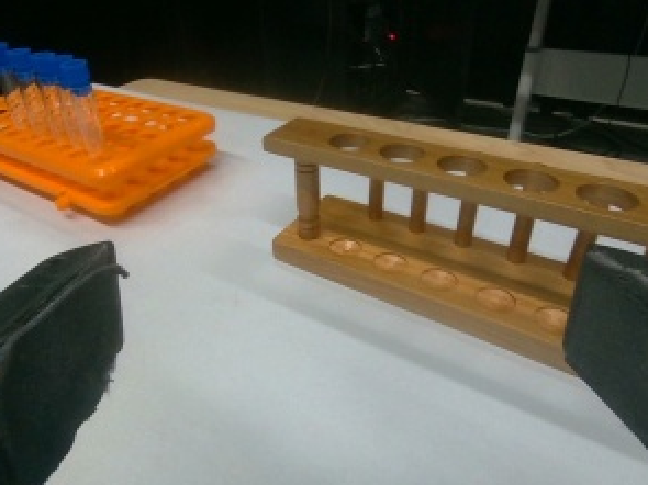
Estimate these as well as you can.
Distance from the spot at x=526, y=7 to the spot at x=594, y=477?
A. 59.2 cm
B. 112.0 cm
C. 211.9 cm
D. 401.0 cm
C.

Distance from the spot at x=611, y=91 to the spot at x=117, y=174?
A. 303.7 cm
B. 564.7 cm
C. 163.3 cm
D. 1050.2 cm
C.

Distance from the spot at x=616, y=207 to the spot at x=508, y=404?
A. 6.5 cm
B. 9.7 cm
B.

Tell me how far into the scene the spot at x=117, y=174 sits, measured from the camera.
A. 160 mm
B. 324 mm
B.

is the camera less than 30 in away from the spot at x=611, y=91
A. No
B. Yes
A.

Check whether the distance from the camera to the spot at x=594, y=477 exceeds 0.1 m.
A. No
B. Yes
B.

